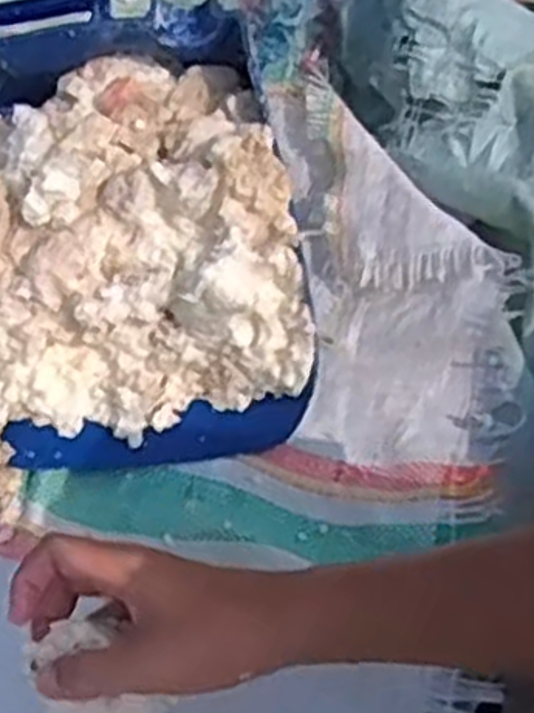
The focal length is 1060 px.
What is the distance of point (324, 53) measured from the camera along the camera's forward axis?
87.1 cm

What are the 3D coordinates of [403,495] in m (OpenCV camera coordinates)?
(0.085, 0.087, 0.673)

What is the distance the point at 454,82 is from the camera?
30.30 inches

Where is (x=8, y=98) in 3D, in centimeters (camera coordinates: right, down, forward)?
(-20.4, -20.4, 82.4)

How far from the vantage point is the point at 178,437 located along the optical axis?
2.383 feet

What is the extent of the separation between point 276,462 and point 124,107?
27.5 centimetres

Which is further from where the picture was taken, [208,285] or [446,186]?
[446,186]

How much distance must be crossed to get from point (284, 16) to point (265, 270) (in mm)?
306

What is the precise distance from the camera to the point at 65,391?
0.726m

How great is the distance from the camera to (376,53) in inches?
31.61

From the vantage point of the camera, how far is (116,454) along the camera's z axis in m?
0.718

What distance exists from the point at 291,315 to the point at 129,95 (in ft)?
0.689

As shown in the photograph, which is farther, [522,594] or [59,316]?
[59,316]

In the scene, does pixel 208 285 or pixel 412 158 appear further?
pixel 412 158

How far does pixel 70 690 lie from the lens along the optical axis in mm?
514

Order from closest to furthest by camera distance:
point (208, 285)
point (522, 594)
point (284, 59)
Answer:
point (522, 594) → point (208, 285) → point (284, 59)

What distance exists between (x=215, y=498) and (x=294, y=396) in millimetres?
85

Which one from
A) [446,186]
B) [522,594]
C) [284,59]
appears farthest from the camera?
[284,59]

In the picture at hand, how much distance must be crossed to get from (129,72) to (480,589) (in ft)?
1.553

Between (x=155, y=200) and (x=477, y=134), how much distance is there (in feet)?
0.802

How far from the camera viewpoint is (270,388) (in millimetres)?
709

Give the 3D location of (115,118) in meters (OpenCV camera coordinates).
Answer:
(-0.108, -0.170, 0.749)

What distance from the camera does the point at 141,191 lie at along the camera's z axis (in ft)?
2.291
